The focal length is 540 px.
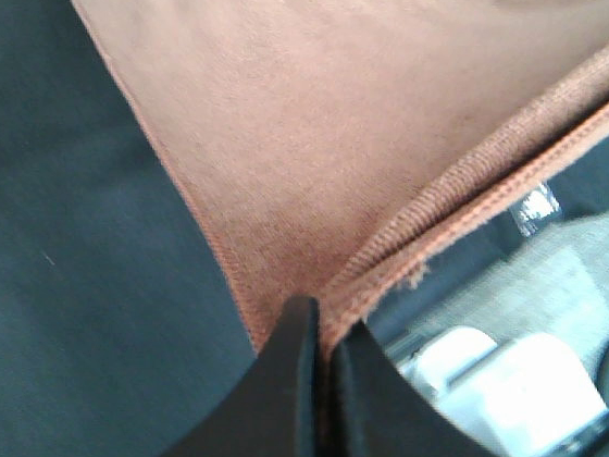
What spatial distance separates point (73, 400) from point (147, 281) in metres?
0.087

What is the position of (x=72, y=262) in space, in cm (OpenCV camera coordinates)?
(-15.8, 2.3, 37.5)

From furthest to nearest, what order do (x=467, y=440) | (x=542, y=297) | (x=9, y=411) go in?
(x=542, y=297) → (x=9, y=411) → (x=467, y=440)

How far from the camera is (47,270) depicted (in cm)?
37.0

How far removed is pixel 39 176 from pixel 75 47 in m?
0.100

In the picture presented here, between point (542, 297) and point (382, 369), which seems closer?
point (382, 369)

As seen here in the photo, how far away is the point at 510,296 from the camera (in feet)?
1.591

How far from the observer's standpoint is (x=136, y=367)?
0.375 metres

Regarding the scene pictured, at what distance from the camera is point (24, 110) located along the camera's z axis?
381 millimetres

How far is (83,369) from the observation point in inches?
14.44

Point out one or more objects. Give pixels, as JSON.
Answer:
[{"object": "towel", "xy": [297, 122]}]

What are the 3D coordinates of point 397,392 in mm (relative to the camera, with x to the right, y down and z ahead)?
(14, 24, 81)

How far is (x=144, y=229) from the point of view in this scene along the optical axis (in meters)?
0.389

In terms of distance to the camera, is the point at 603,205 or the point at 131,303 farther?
the point at 603,205

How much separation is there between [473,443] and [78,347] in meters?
0.349

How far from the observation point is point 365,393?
0.081 m

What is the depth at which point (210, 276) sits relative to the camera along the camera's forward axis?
1.296 ft

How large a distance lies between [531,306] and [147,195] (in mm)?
346
